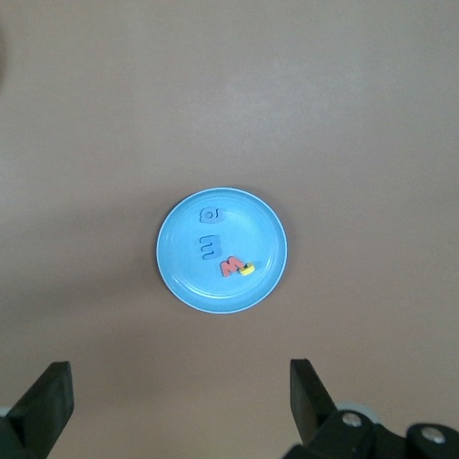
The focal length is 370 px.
**Say whether the blue plate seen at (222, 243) is left of the gripper. (yes/no)**
No

**How far forward until the jaws are level with the blue plate, in mm? Digits only.**
418

